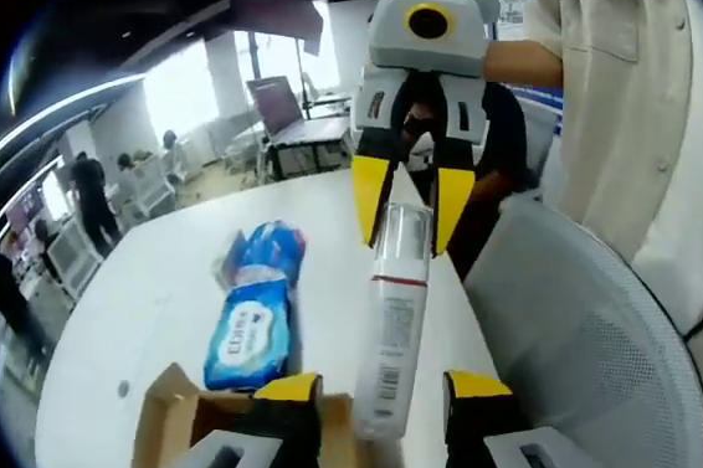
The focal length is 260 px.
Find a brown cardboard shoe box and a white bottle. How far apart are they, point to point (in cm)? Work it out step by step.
Brown cardboard shoe box: at (213, 412), depth ≈ 18.4 cm
White bottle: at (396, 301), depth ≈ 11.7 cm
Gap across the image ≈ 21.9 cm
Depth gap = 18.4 - 11.7 = 6.7 cm
Straight-line distance = √(gap across the image² + depth gap²) = √(21.9² + 6.7²) = 22.9 cm
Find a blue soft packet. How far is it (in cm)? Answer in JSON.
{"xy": [251, 342], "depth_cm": 28.8}
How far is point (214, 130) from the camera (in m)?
3.548
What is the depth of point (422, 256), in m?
0.125
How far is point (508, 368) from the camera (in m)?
0.305
